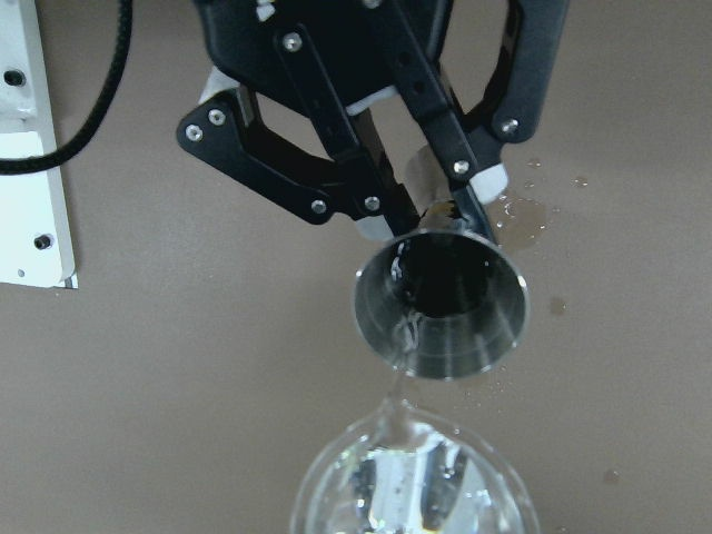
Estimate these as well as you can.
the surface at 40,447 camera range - 0.498 m
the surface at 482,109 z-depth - 0.163 m
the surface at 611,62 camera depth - 0.298 m
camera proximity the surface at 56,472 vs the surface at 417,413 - the surface at 417,413
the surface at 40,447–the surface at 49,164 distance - 0.437 m
